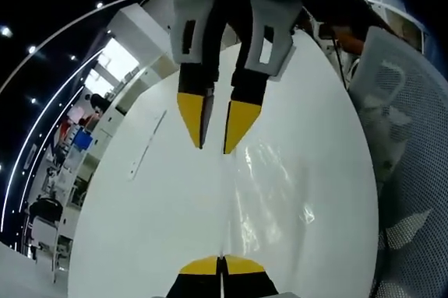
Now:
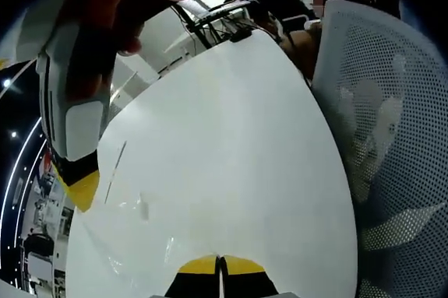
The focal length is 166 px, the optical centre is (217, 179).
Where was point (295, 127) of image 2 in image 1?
[336, 121]
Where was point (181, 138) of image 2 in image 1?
hidden
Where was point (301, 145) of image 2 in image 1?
[340, 134]
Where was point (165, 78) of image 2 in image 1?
hidden
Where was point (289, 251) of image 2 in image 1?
[330, 209]
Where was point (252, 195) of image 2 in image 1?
[302, 164]
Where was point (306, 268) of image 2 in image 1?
[342, 224]
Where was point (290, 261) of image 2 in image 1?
[330, 217]
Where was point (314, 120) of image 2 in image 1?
[350, 118]
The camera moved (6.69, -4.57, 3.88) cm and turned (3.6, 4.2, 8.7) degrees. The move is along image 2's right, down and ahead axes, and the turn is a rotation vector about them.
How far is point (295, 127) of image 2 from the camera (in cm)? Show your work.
Match in image 1: (336, 121)
Lens distortion: too large to triangulate
Depth by eye: about 20.6 cm
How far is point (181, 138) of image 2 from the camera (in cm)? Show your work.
Match in image 1: hidden, so can't triangulate
Depth by eye: about 33.7 cm
